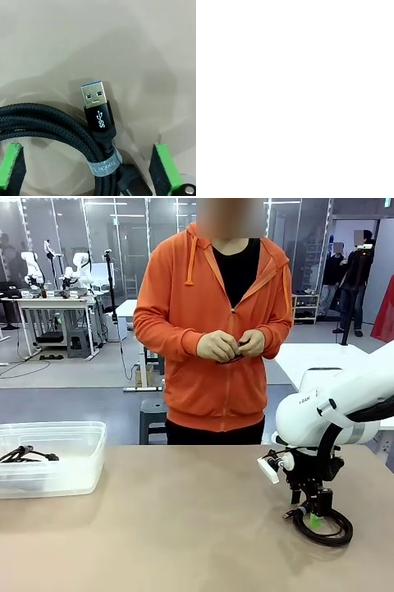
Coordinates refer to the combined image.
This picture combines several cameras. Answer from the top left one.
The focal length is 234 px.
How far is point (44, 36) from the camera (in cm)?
13.0
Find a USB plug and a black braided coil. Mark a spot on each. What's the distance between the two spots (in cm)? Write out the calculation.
USB plug: pixel (95, 98), depth ≈ 12.7 cm
Black braided coil: pixel (34, 125), depth ≈ 13.4 cm
Gap in the image plane ≈ 3.8 cm
Depth gap = 13.4 - 12.7 = 0.7 cm
Total distance = √(gap in the image plane² + depth gap²) = √(3.8² + 0.7²) = 3.9 cm
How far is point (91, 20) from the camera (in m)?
0.124
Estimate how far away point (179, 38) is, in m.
0.120
